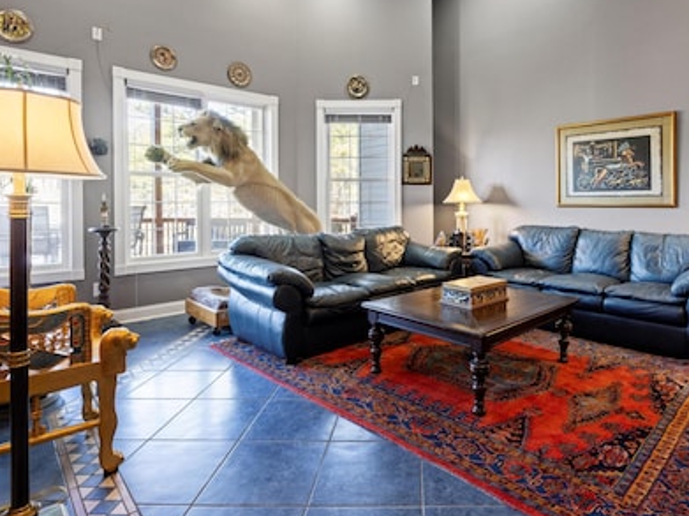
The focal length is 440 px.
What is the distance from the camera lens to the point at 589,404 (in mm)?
2406

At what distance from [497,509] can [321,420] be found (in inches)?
41.3

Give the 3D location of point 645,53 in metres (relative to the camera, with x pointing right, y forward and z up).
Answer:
(2.93, 3.73, 1.98)

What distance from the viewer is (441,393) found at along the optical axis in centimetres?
266

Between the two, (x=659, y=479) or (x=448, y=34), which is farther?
(x=448, y=34)

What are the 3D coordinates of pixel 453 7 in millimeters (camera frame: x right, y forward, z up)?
(1511, 5566, 3431)

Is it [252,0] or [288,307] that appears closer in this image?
[288,307]

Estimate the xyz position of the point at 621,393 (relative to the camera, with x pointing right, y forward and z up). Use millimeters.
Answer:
(1650, 2505, -796)

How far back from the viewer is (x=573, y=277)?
3.81m

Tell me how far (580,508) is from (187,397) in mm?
2174

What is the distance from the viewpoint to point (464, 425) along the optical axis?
2288 millimetres

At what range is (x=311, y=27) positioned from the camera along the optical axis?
5.57 meters

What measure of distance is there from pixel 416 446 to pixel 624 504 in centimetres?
88

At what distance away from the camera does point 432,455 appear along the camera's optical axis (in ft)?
6.81

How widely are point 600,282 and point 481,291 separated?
1.43 meters

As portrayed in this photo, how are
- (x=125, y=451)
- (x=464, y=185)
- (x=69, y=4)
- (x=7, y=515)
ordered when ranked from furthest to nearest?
(x=464, y=185) → (x=69, y=4) → (x=125, y=451) → (x=7, y=515)

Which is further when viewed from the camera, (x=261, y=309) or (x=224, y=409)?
(x=261, y=309)

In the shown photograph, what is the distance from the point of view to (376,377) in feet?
9.68

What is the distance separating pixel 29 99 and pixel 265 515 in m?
1.63

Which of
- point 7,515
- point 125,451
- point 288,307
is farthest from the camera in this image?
point 288,307

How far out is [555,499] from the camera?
1.71 m

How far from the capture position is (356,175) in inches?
229

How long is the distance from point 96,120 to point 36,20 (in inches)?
35.9
